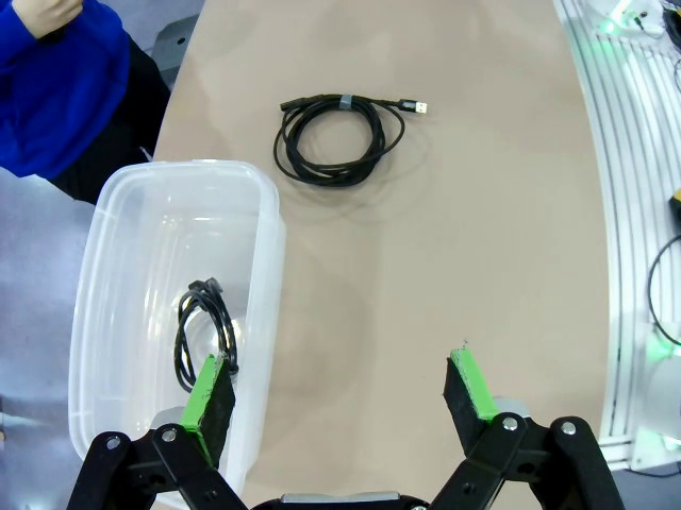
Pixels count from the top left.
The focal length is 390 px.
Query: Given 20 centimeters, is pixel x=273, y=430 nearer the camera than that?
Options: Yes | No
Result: No
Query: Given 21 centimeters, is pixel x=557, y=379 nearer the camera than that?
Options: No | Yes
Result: No
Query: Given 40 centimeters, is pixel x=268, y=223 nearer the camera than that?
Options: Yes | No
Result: Yes
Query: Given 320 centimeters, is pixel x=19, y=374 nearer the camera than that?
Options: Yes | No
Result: Yes
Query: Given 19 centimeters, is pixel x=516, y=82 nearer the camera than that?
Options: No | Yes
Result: No
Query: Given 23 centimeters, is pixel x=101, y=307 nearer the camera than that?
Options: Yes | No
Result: No
